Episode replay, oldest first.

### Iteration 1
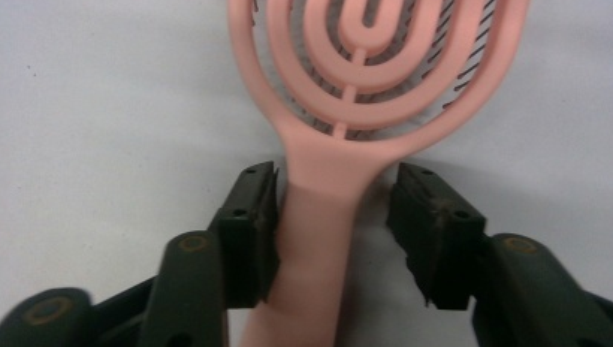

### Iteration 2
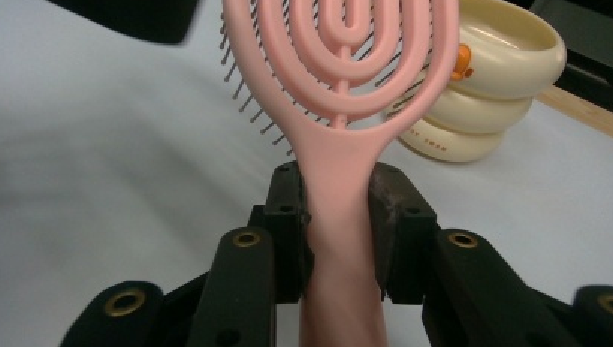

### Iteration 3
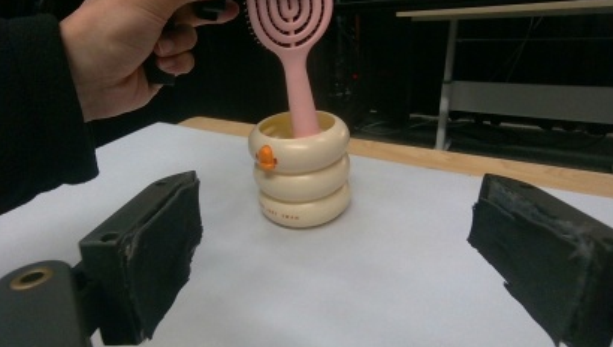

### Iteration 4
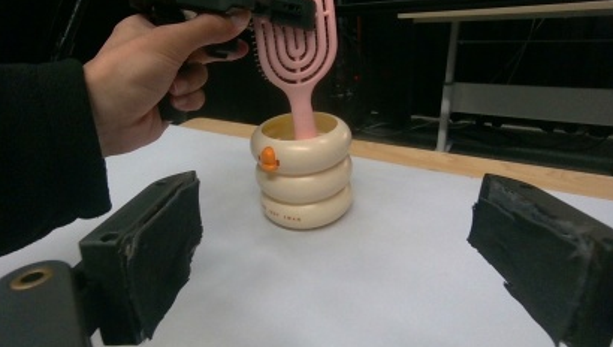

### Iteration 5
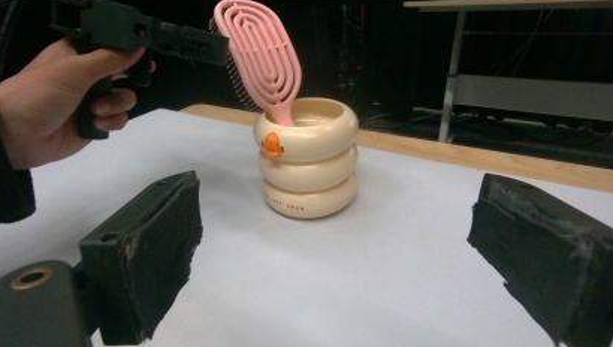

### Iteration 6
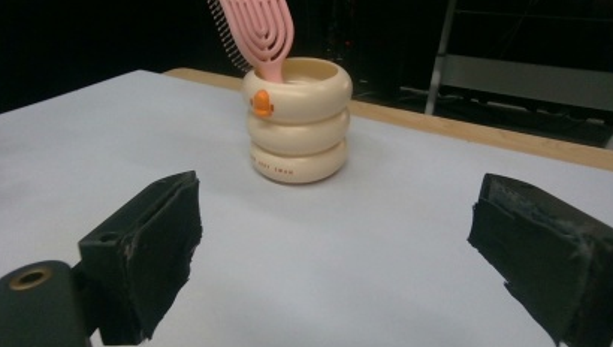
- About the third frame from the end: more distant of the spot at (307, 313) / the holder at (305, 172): the holder at (305, 172)
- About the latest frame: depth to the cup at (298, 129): 282 millimeters
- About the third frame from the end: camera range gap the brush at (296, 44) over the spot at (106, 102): 77 millimeters
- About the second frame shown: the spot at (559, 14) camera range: 1321 millimeters
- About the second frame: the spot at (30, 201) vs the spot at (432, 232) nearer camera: the spot at (432, 232)
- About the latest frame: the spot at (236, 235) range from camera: 261 millimeters
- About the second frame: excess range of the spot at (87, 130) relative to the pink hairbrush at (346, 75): 150 millimeters
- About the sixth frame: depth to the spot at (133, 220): 66 millimeters
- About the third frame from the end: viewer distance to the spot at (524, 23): 1533 millimeters
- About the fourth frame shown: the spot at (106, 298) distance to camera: 63 millimeters
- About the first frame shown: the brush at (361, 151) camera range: 84 millimeters
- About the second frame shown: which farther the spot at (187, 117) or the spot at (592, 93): the spot at (592, 93)
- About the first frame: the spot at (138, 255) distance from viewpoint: 110 millimeters
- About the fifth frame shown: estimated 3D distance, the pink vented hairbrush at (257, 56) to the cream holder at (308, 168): 115 millimeters
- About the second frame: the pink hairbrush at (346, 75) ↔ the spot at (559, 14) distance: 1719 millimeters
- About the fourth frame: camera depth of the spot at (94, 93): 206 millimeters
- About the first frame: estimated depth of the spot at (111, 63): 115 millimeters
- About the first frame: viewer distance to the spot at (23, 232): 111 millimeters
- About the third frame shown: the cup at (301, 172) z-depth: 302 millimeters
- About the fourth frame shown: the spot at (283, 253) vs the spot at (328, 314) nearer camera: the spot at (328, 314)
